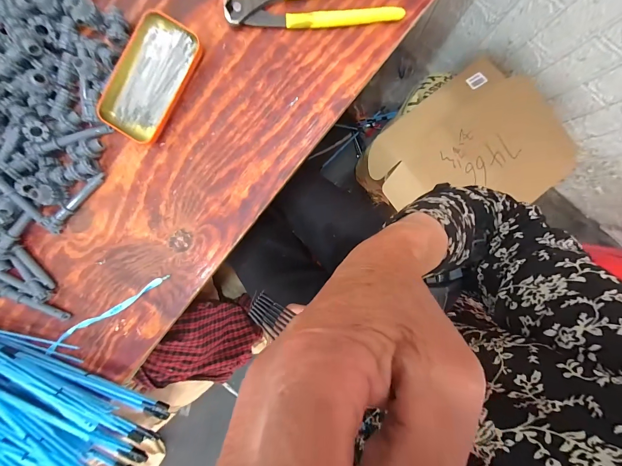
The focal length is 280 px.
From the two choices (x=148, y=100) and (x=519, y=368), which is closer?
(x=519, y=368)

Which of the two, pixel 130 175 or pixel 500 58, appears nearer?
pixel 130 175

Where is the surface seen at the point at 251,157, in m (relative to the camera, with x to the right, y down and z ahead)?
(-0.074, -0.094, 0.348)

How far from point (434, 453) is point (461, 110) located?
73.7 cm

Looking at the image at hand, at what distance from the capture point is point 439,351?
0.084m

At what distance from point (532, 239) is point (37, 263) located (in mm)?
577

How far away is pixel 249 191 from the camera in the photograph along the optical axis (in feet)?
1.153

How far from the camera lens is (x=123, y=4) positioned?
0.345 m

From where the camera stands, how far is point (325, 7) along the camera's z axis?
0.331 metres

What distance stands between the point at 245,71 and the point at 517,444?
16.40 inches

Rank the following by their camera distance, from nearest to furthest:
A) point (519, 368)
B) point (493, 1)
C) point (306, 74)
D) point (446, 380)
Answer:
1. point (446, 380)
2. point (519, 368)
3. point (306, 74)
4. point (493, 1)

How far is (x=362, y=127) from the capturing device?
1.058 meters

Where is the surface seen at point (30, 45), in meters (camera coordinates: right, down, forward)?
(-0.325, -0.217, 0.321)

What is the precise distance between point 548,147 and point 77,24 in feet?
2.948

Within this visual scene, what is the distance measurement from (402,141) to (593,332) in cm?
53.1

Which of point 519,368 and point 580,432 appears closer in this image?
point 580,432

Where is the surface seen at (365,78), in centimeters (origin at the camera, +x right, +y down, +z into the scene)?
(6.6, -18.7, 33.3)

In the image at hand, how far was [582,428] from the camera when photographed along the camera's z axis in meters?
0.145

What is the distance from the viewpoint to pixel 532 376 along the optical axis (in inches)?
7.11

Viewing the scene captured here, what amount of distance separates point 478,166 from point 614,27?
31.9 centimetres

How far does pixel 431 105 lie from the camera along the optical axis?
634 millimetres

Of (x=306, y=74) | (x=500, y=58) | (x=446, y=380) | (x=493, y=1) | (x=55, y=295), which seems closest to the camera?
(x=446, y=380)

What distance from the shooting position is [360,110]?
1.029 meters
